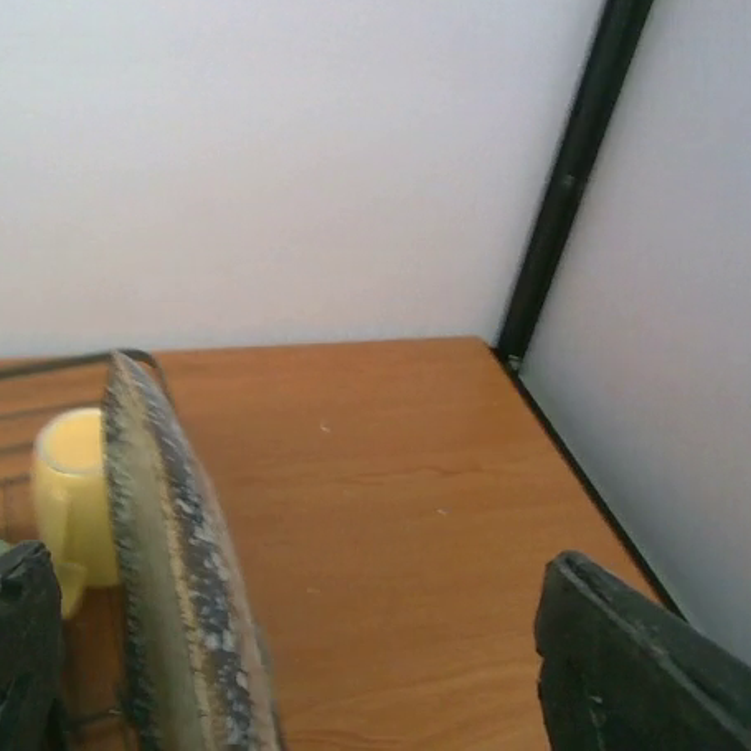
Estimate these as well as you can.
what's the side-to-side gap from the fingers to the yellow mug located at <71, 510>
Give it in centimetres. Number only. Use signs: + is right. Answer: -13.7
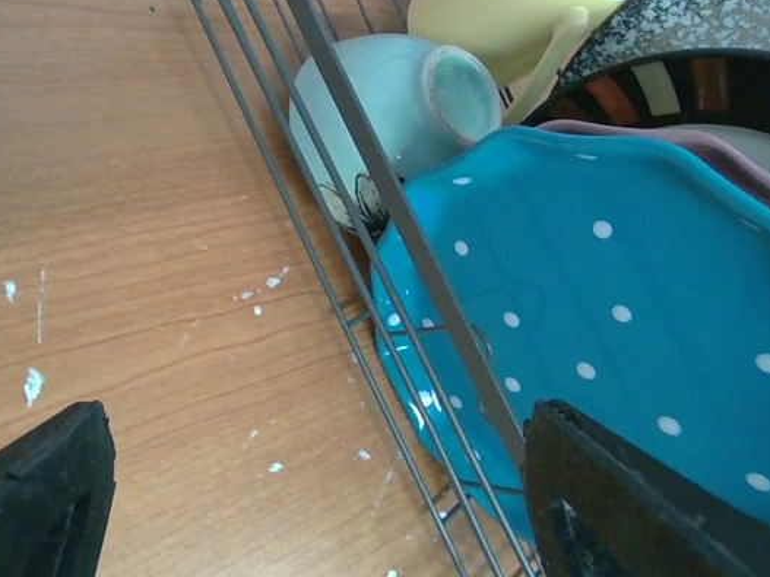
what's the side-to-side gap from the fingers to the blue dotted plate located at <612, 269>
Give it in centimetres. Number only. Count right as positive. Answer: 10.3
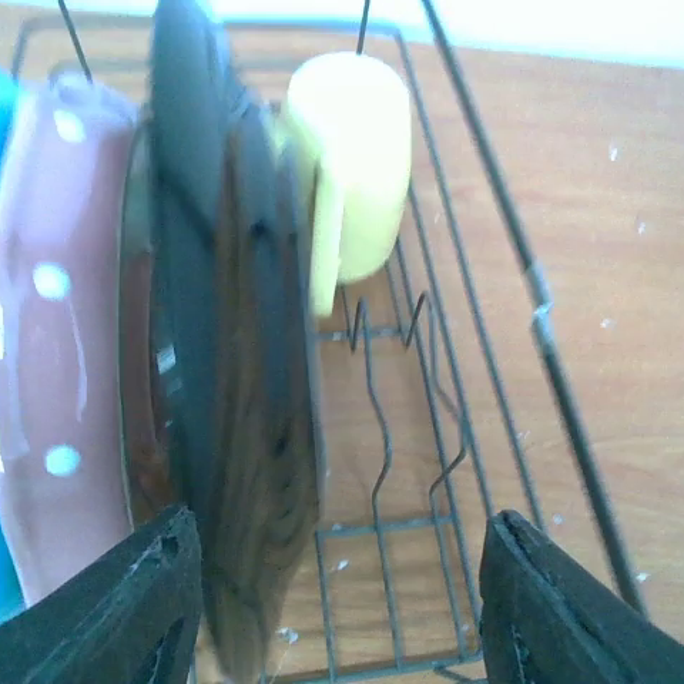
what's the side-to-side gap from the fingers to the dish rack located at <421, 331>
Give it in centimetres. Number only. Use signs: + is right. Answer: 4.7
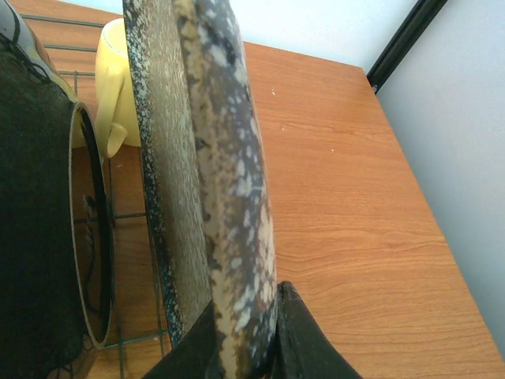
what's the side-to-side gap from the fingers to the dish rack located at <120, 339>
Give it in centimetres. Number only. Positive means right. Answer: -10.7
